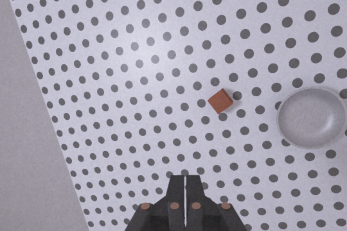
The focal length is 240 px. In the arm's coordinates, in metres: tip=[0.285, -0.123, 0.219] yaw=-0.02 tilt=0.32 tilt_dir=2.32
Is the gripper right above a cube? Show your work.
Cube: at (220, 101)
Going straight down, the gripper lands at: (217, 111)
Error right in the picture ≈ 0.005 m
Error up in the picture ≈ 0.016 m
Picture right, in the arm's axes = (cos(yaw), sin(yaw)) = (cos(-0.02), sin(-0.02)) = (1.000, -0.020)
Picture up, in the arm's axes = (-sin(yaw), cos(yaw)) = (0.020, 1.000)
Move = error right · picture right + error up · picture up = 0.005 · (1.000, -0.020) + 0.016 · (0.020, 1.000) = (0.005, 0.016) m
Target = tip + move = (0.285, -0.123) + (0.005, 0.016) = (0.290, -0.107) m
Length of the move = √(0.005² + 0.016²) = 0.017 m
Lined up (within 0.02 m)? 0.017 < 0.02, so yes
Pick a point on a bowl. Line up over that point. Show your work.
Bowl: at (312, 117)
Going straight down, the gripper lands at: (217, 111)
Error right in the picture ≈ 0.134 m
Error up in the picture ≈ -0.008 m
Picture right, in the arm's axes = (cos(yaw), sin(yaw)) = (cos(-0.02), sin(-0.02)) = (1.000, -0.020)
Picture up, in the arm's axes = (-sin(yaw), cos(yaw)) = (0.020, 1.000)
Move = error right · picture right + error up · picture up = 0.134 · (1.000, -0.020) + (-0.008) · (0.020, 1.000) = (0.134, -0.011) m
Target = tip + move = (0.285, -0.123) + (0.134, -0.011) = (0.419, -0.134) m
Length of the move = √(0.134² + (-0.011)²) = 0.134 m
Lined up to begin with (within 0.02 m)? 0.134 ≥ 0.02, so no
